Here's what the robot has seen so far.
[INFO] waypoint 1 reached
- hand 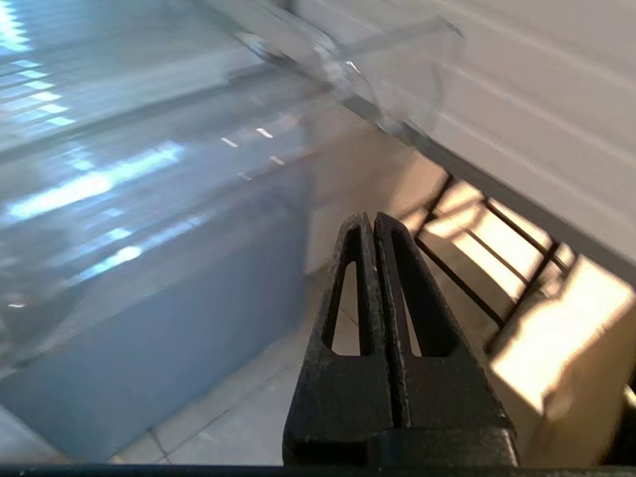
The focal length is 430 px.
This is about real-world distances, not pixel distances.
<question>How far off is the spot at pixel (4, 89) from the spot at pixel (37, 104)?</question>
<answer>Estimated: 3.4cm.</answer>
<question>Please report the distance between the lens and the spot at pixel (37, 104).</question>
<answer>Approximately 48.0cm.</answer>
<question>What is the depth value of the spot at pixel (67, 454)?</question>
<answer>I'd estimate 83.8cm.</answer>
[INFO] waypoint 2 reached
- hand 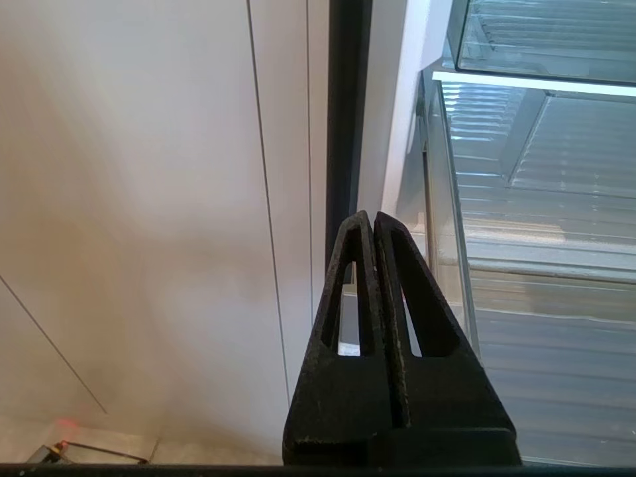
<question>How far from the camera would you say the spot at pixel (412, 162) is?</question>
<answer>I'd estimate 43.8cm.</answer>
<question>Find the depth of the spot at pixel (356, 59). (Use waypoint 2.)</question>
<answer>The spot at pixel (356, 59) sits about 36.9cm away.</answer>
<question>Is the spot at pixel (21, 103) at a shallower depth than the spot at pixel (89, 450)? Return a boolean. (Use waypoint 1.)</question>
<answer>True</answer>
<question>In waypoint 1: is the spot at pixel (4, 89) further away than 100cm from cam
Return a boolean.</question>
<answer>False</answer>
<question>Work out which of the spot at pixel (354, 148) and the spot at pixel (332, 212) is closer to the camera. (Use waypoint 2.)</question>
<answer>I'd say the spot at pixel (354, 148).</answer>
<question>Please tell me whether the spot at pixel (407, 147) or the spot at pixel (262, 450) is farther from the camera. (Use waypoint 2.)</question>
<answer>I'd go with the spot at pixel (262, 450).</answer>
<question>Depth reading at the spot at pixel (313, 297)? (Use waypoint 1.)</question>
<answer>The depth is 117.7cm.</answer>
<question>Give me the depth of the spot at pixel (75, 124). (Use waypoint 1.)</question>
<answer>Looks like 48.6cm.</answer>
